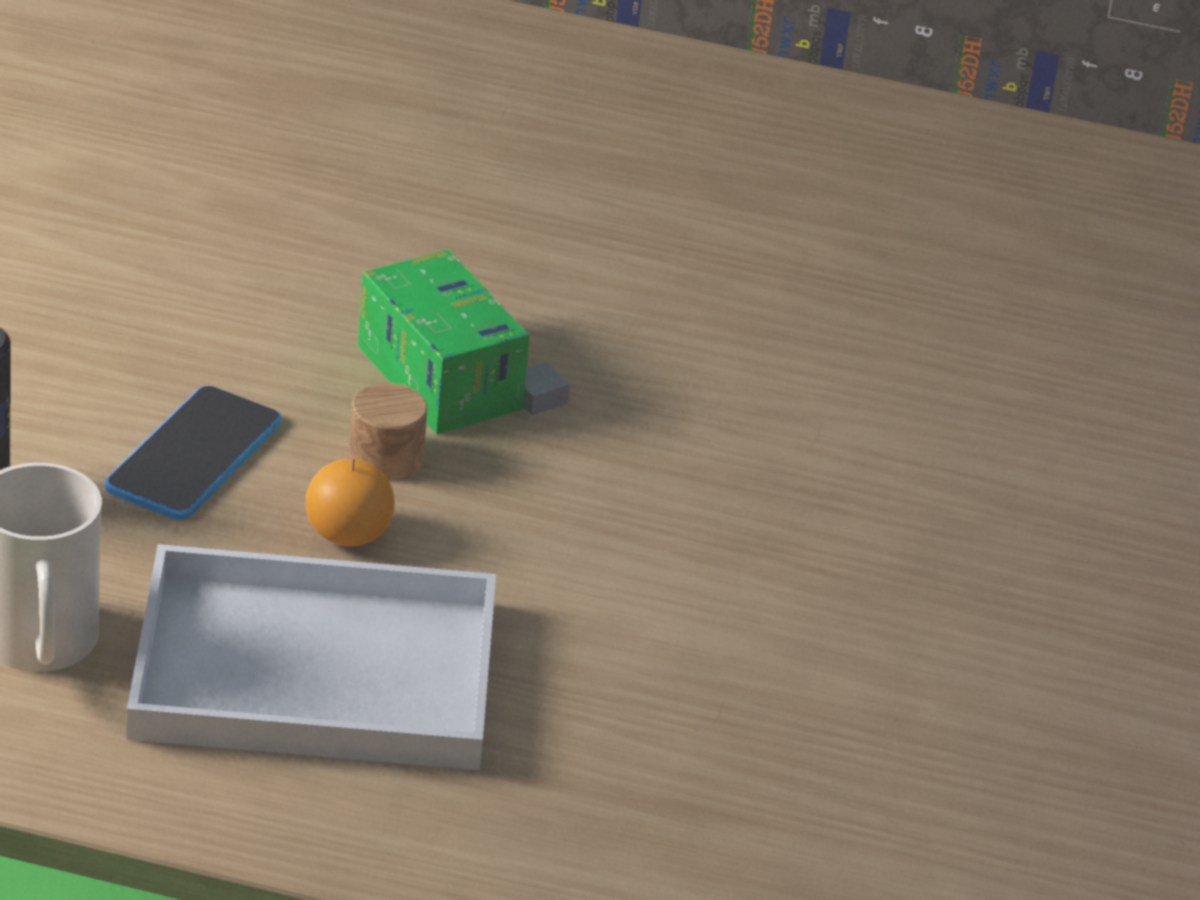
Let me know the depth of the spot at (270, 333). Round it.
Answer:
about 3.1 m
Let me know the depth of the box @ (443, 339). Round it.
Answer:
about 2.9 m
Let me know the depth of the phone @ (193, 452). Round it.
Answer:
about 2.9 m
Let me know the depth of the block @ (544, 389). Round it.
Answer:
about 3.0 m
